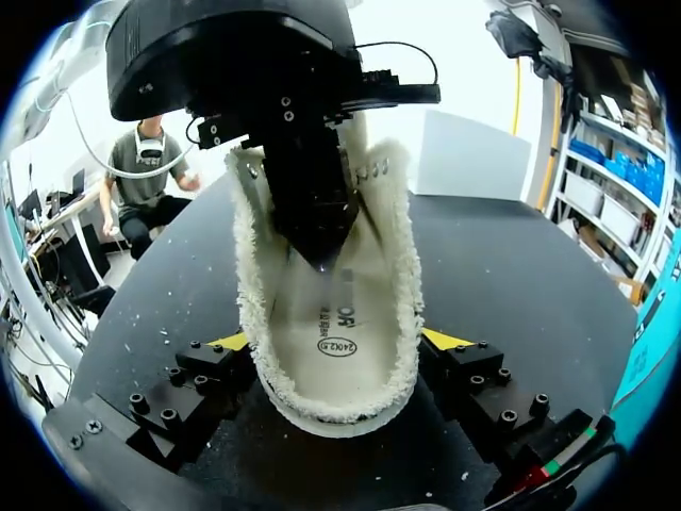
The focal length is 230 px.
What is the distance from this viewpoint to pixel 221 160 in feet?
4.31

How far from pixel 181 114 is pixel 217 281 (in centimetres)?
168.2

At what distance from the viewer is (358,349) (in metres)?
0.09

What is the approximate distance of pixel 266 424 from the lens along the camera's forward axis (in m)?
0.08

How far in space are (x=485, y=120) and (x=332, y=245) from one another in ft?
6.21

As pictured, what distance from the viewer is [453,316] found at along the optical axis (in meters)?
0.14

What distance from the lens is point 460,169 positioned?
1.059ft

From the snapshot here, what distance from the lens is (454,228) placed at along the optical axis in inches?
9.88

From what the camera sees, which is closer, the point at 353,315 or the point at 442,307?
the point at 353,315

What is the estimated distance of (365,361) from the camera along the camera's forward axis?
0.280 ft

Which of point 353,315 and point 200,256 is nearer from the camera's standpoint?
point 353,315

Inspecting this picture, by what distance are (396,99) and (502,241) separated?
0.790 ft

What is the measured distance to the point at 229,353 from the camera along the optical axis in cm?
6.9

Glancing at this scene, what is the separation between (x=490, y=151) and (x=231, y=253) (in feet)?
1.40

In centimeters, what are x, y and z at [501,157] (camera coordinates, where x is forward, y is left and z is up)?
(31.5, -29.9, 18.1)

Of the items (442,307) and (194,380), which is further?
(442,307)

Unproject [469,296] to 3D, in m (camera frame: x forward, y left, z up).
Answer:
(0.156, -0.101, -0.034)

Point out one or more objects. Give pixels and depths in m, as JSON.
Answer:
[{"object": "insole", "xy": [341, 309], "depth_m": 0.114}, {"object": "shoe", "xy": [320, 409], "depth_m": 0.061}]
